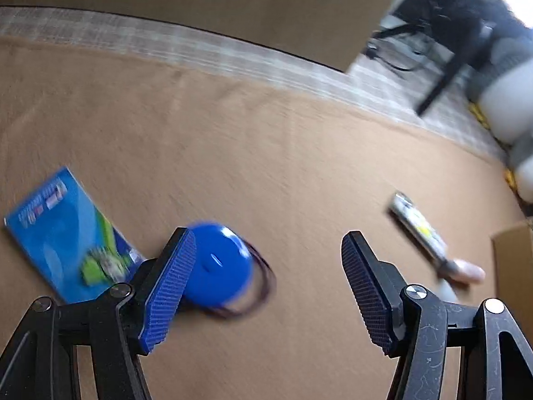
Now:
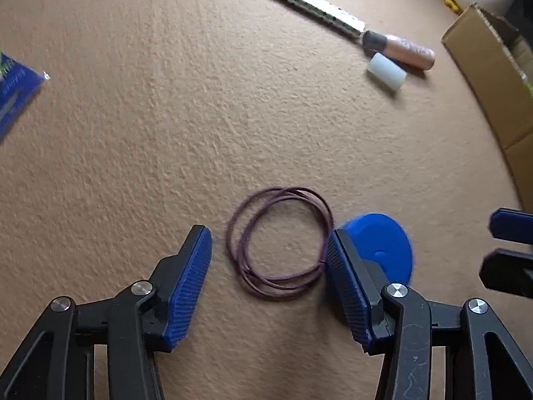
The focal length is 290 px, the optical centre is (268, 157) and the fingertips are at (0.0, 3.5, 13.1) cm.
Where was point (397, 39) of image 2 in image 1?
[464, 267]
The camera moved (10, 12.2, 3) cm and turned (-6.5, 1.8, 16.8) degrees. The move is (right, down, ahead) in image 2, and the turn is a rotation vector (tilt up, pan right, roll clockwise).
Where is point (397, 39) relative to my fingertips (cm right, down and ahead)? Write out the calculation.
Match in image 1: (464, 267)
Lens distortion: too large to triangulate
Estimated depth ≈ 21.2 cm
Right of the camera ≈ 10.8 cm
Down from the camera ≈ -9.9 cm
Offset = (right, down, depth) − fingertips = (10.8, -9.9, 21.2) − (0.0, 3.5, 13.1) = (10.8, -13.4, 8.1) cm
Between the fingers? no
